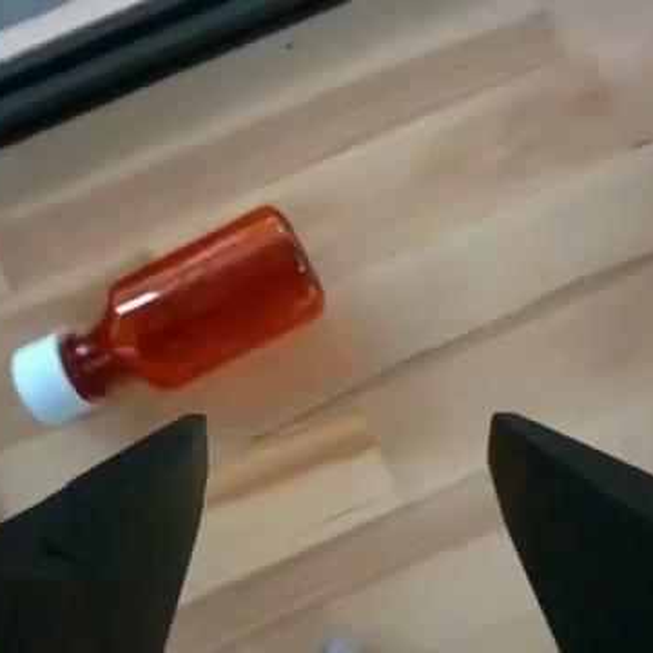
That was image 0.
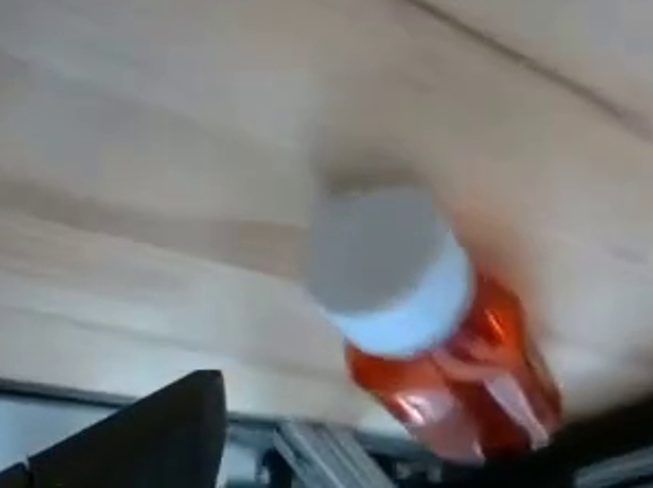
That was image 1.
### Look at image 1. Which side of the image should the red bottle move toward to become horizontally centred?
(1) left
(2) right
1

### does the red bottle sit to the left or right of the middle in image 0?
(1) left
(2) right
1

